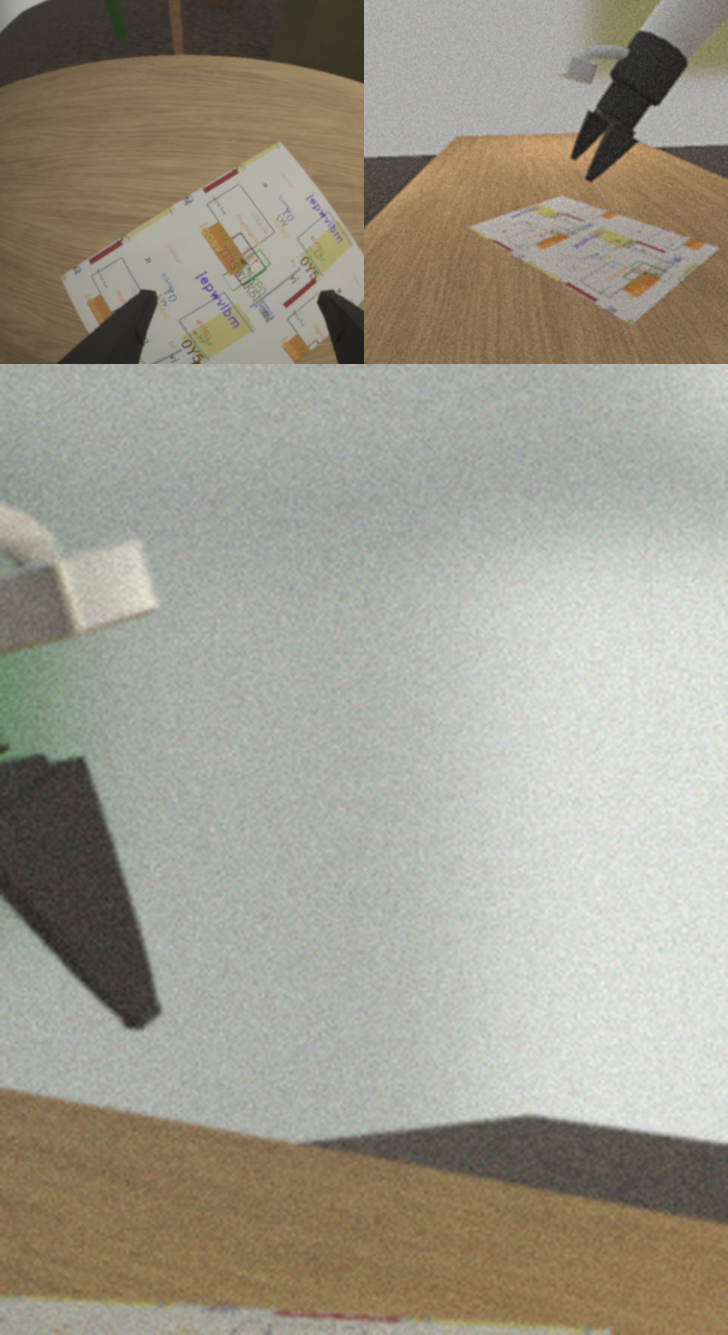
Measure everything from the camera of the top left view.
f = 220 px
how far is the sheet of paper off the gripper centerline, left or right? -> 3 millimeters left
What's the distance from my viewpoint to the sheet of paper? -> 200 millimeters
